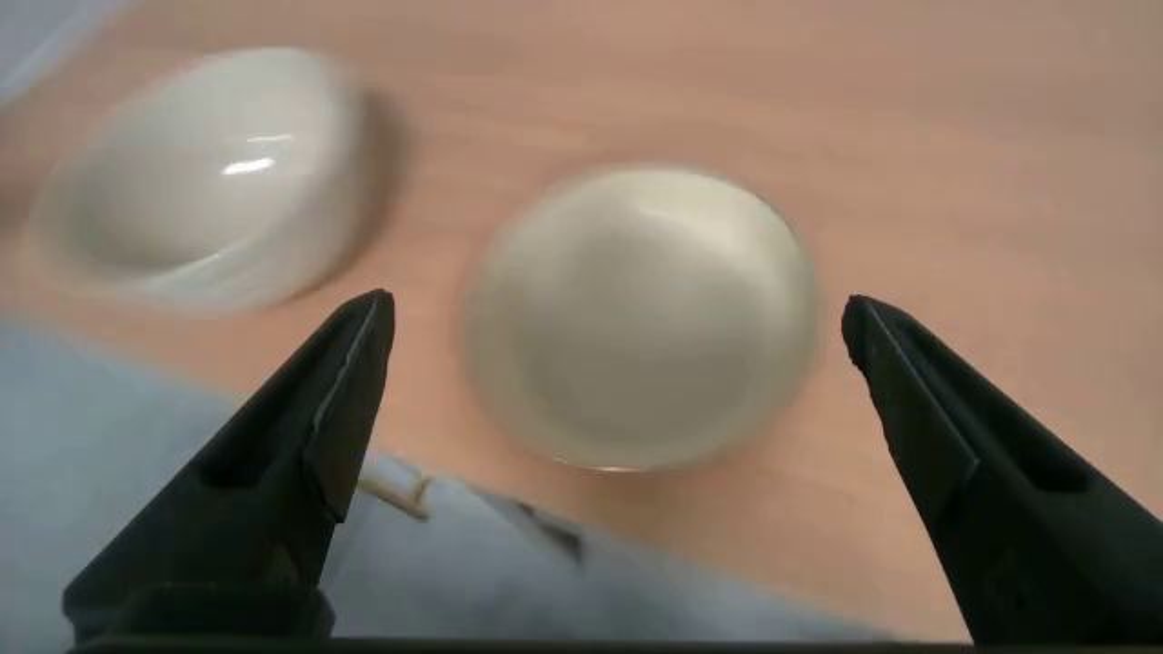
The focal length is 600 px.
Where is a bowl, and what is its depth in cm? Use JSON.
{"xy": [640, 302], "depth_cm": 25.1}
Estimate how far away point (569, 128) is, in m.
0.328
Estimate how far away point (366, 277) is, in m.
0.292
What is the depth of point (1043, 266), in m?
0.226
